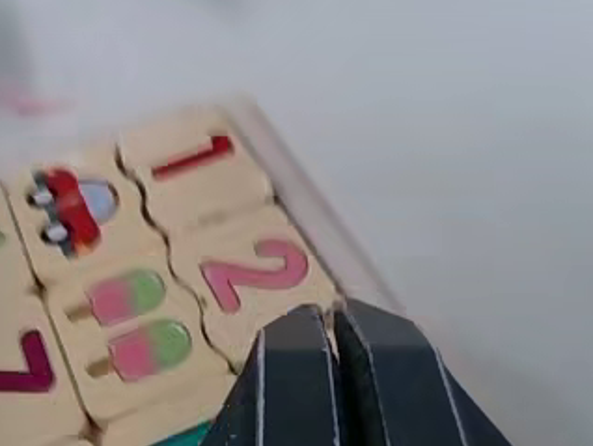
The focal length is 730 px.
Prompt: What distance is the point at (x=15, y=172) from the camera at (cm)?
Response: 17.5 centimeters

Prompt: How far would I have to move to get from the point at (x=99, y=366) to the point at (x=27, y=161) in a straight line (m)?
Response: 0.069 meters

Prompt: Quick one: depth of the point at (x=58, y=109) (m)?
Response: 0.195 meters

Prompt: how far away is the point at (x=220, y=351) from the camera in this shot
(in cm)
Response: 13.8 centimeters

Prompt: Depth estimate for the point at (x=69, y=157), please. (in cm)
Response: 17.8 centimeters

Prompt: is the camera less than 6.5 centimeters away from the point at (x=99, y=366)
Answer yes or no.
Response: no

